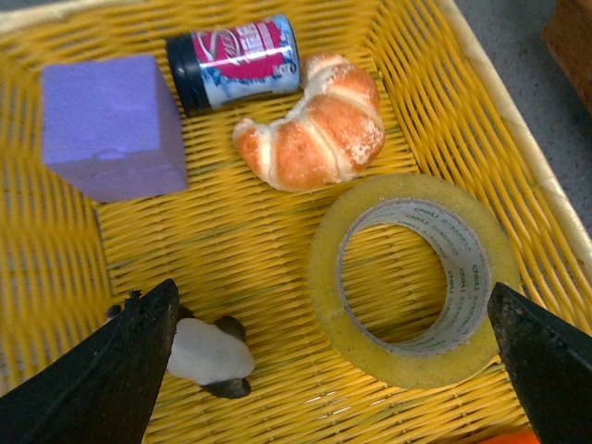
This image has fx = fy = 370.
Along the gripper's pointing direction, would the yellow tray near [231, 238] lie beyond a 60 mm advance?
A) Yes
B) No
A
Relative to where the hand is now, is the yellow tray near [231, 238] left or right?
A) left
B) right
A
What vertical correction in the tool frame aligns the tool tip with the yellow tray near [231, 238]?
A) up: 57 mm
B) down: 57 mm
B
